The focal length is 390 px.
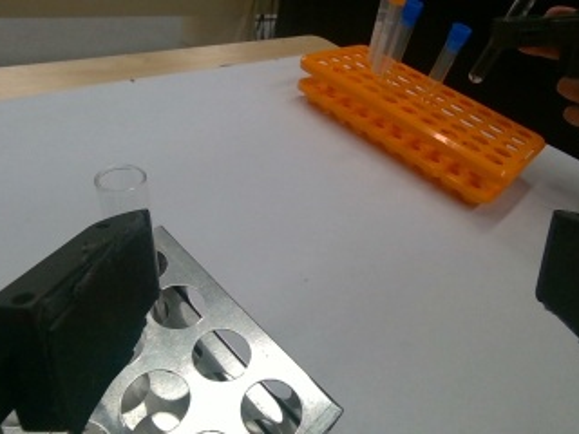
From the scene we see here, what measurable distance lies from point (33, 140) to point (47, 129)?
1.8cm

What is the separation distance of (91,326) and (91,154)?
27.3cm

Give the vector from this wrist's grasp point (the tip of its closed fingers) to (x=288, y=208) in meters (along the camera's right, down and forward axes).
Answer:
(-0.015, -0.014, 0.190)

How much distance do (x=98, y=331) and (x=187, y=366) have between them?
0.059 metres

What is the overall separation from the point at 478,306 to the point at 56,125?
350 millimetres

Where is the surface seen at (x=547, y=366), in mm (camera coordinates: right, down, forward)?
(162, 94, 238)

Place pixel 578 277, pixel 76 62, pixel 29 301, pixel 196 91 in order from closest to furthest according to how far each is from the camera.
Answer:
pixel 29 301 < pixel 578 277 < pixel 196 91 < pixel 76 62

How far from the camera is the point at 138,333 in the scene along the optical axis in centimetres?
8.4

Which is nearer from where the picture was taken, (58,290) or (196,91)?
(58,290)

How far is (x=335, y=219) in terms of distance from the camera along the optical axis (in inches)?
12.00

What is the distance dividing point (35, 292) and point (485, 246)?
0.325 meters

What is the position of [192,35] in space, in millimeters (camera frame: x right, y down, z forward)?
(-500, -945, 2053)

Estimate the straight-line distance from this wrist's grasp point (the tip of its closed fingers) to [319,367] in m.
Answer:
0.122

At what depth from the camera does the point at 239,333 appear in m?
0.134

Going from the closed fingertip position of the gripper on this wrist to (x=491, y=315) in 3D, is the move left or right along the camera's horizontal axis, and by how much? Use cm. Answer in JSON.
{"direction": "right", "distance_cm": 12.4}

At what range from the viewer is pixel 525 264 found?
30.9 cm

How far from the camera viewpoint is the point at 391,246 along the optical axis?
0.294 m

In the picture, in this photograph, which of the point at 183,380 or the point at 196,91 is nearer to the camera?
the point at 183,380

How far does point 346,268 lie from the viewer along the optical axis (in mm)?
268

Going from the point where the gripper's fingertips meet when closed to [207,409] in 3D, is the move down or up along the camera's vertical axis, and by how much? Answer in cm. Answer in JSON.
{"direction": "down", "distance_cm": 4.8}

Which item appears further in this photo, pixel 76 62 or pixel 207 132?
pixel 76 62

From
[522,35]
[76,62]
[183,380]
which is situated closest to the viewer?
[183,380]

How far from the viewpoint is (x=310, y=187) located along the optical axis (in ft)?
1.079

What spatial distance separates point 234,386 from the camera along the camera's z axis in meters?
0.121

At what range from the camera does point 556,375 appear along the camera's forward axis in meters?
0.235

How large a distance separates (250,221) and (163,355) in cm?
16.6

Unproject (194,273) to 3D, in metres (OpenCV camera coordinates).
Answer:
(-0.036, 0.022, 0.150)
